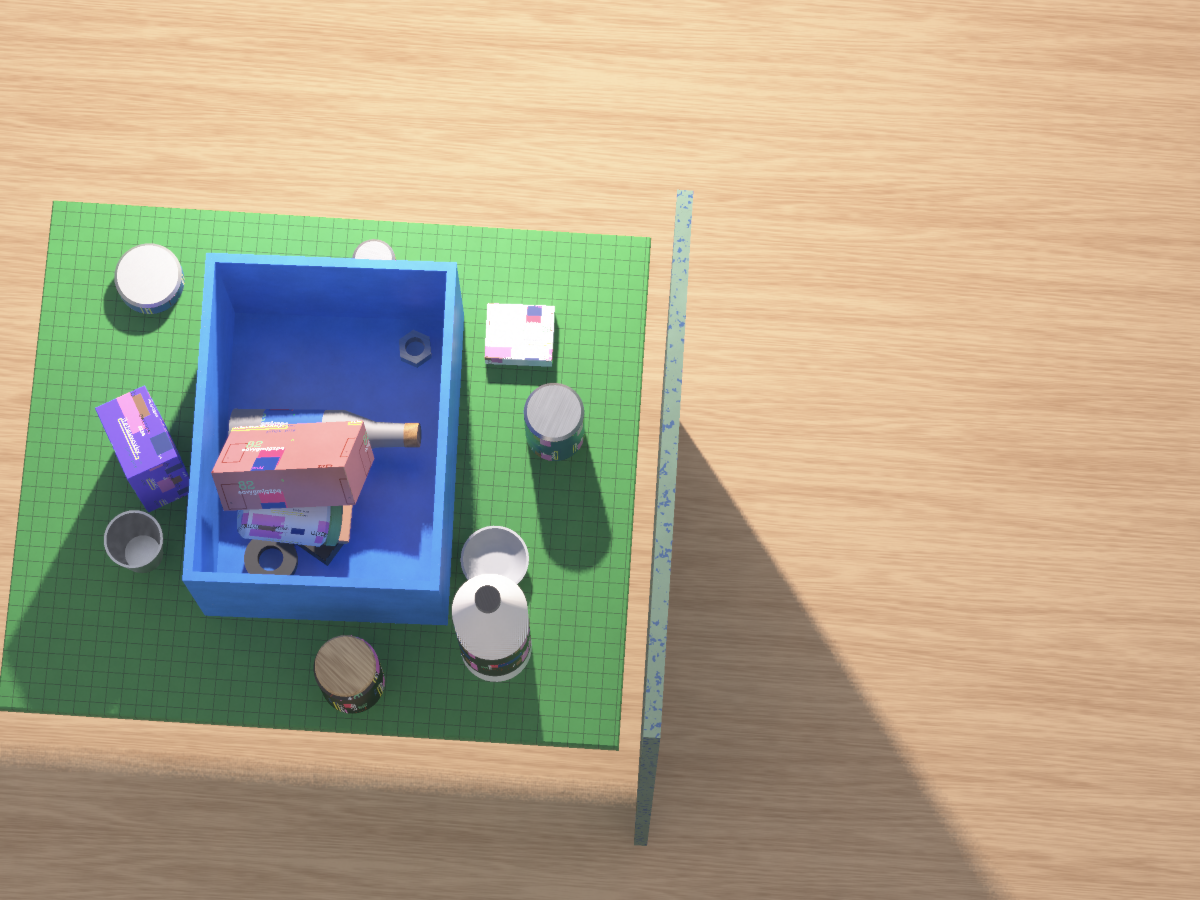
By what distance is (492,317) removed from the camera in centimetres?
399.1

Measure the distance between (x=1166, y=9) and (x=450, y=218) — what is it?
3.923 ft

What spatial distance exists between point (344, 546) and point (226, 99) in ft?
4.37

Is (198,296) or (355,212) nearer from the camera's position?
(198,296)

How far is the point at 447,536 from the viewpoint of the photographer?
3.85 meters

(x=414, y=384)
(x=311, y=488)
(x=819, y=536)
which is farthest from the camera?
(x=819, y=536)

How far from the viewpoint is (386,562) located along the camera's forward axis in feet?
12.93

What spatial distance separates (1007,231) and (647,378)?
0.62 m

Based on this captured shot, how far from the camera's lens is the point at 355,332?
4012mm

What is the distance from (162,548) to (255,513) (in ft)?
0.52

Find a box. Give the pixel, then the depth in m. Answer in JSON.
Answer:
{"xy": [519, 334], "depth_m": 3.986}

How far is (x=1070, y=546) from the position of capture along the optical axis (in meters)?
4.89

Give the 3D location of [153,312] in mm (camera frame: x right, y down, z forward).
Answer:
(-563, -173, 4011)

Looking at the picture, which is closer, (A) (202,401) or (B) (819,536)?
(A) (202,401)

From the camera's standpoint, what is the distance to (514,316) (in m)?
3.99

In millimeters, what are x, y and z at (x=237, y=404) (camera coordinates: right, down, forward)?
(-455, -57, 3990)

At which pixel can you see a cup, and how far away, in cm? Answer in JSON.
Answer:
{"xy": [134, 541], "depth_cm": 394.7}

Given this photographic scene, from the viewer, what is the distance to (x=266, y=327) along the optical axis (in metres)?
4.01

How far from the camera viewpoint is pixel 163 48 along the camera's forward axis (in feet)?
16.67
